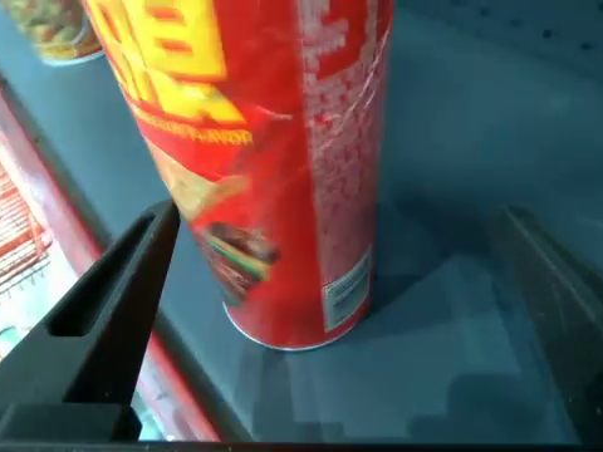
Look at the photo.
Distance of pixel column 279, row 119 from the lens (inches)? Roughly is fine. 3 in, roughly.
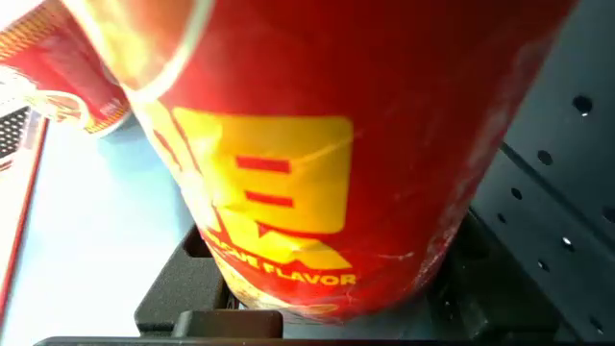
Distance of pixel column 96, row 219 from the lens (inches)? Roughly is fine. 9 in, roughly.
